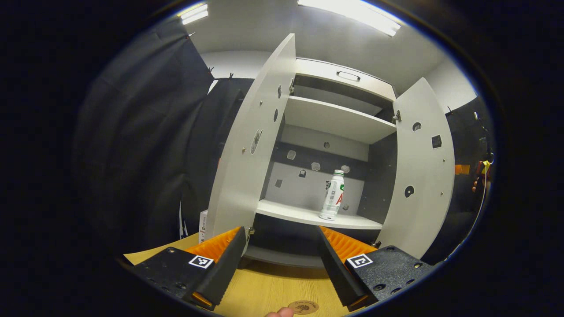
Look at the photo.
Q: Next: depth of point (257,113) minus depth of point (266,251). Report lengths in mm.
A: My estimate is -218 mm.
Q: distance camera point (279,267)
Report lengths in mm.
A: Close to 415 mm.
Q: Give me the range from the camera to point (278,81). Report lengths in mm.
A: About 285 mm from the camera.
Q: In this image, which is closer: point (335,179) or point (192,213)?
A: Point (335,179) is closest.
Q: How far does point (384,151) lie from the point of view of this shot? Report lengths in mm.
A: It's 521 mm away.
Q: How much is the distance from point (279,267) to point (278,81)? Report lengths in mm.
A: About 719 mm apart.
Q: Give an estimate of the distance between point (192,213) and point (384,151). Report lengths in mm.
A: approx 1183 mm
